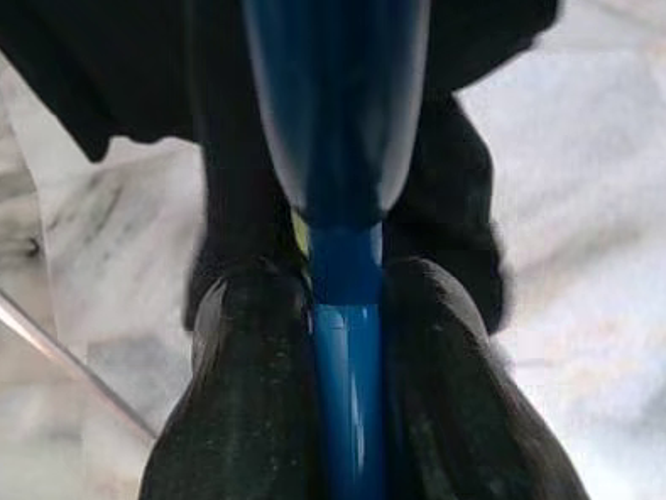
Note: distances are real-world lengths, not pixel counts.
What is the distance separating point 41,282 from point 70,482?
0.328m

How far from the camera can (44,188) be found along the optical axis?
45.66 inches

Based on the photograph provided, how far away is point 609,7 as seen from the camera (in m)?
1.098

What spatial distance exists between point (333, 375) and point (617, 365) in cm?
88.4

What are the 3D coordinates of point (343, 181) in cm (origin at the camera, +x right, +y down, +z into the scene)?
(0.1, -0.7, 7.0)

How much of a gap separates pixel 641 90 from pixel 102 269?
85.0 cm

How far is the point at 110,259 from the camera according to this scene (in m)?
1.066

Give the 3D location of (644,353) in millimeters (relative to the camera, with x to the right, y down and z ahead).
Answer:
(383, 128, 878)

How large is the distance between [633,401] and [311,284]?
2.869 ft

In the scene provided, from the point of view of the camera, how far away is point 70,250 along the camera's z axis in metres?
1.088

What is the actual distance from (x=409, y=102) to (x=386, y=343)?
26mm

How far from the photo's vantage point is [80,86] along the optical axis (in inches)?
30.80

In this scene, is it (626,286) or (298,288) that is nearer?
(298,288)

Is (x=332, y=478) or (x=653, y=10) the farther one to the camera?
(x=653, y=10)

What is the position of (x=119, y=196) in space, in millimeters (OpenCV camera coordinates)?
(-358, -89, 1124)

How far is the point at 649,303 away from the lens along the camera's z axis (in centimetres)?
90.3

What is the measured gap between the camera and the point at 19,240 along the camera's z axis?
3.657 ft

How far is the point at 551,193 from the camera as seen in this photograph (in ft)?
3.223

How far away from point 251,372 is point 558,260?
0.925 metres

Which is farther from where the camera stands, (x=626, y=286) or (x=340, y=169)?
(x=626, y=286)

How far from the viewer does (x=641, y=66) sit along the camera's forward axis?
1042 mm
